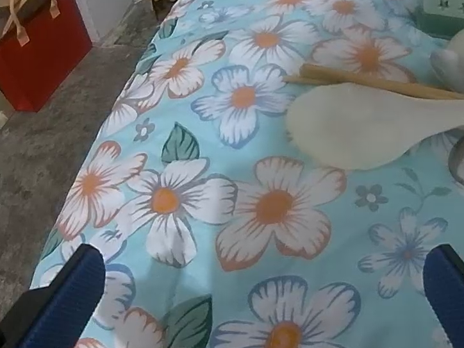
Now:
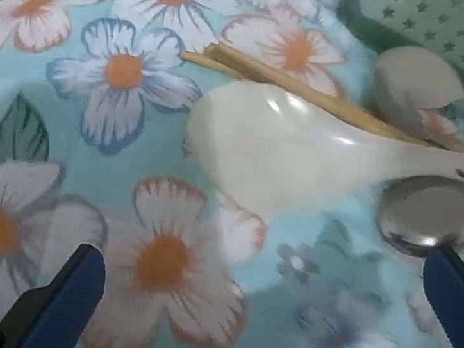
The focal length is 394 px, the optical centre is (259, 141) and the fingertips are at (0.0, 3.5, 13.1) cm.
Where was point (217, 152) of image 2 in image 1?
[310, 135]
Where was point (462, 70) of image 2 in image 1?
out of view
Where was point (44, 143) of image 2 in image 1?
[196, 148]
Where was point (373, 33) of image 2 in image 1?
[439, 24]
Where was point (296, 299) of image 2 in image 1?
[370, 223]
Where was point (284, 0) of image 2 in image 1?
[356, 21]
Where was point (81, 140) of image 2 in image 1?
[219, 143]
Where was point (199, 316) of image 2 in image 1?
[298, 236]
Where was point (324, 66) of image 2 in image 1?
[392, 61]
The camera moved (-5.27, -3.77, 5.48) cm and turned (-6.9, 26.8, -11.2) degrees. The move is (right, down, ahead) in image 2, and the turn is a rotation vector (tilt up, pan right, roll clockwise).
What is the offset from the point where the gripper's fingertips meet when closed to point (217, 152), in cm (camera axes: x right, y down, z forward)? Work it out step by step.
Match in image 1: (310, 135)
Lens distortion: small
Corrected for the turn = (310, 135) rotated by (6.9, -26.8, 11.2) degrees = (126, 77)
Disparity in x = 126 − 217 = -91 px
Pixels from centre = 126 − 259 = -133 px
Depth = (focal length × move right − pixels from centre × move ahead) ÷ disparity = (394 × (-5.27) − (-133) × 5.48) ÷ (-91) = (-2076.38 − (-728.84)) ÷ (-91) = -1347.54 ÷ (-91) = 14.8 cm
Right of the camera = (x − centre x) × depth ÷ focal length = (217 − 259) × 14.8 ÷ 394 = -1.6 cm
Down from the camera = (y − centre y) × depth ÷ focal length = (152 − 141) × 14.8 ÷ 394 = 0.4 cm
From the fingertips = (right, down, depth) − fingertips = (-1.6, 0.4, 14.8) − (0.0, 3.5, 13.1) = (-1.6, -3.1, 1.7) cm
Would closing now pinch that exact spot? no
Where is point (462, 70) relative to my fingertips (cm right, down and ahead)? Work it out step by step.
Match in image 1: out of view, so can't triangulate
Depth ≈ 25.8 cm
Right of the camera ≈ 14.9 cm
Down from the camera ≈ -5.2 cm
From the fingertips = (right, down, depth) − fingertips = (14.9, -5.2, 25.8) − (0.0, 3.5, 13.1) = (14.9, -8.7, 12.7) cm
Would closing now pinch that exact spot? no
